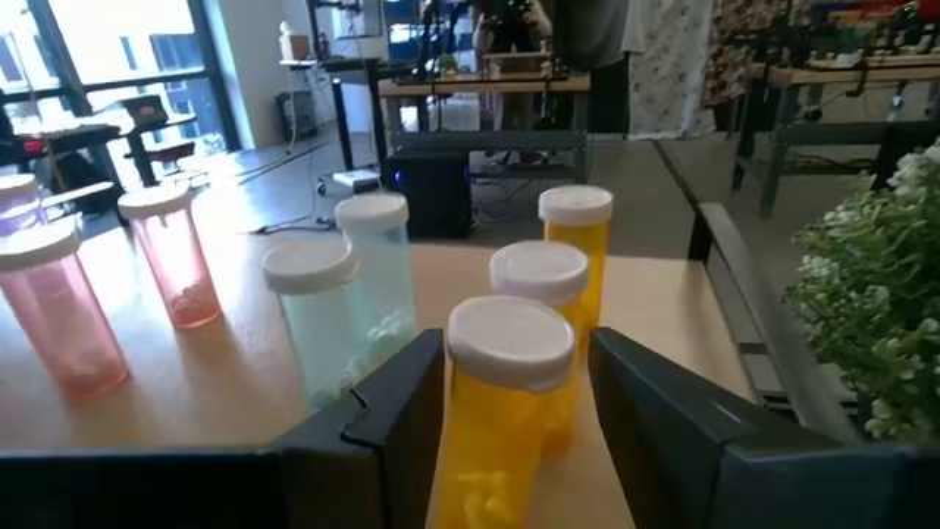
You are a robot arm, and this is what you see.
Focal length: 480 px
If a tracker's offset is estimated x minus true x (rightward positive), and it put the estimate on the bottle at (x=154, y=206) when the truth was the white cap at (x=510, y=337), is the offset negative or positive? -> negative
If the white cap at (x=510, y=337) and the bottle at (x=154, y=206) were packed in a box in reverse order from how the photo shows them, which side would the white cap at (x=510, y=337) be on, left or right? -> left
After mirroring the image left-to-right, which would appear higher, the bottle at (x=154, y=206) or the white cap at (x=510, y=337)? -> the bottle
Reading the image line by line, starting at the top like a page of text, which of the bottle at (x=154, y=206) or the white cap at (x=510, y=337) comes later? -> the white cap
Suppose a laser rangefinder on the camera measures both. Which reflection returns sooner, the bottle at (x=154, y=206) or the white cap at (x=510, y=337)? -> the white cap
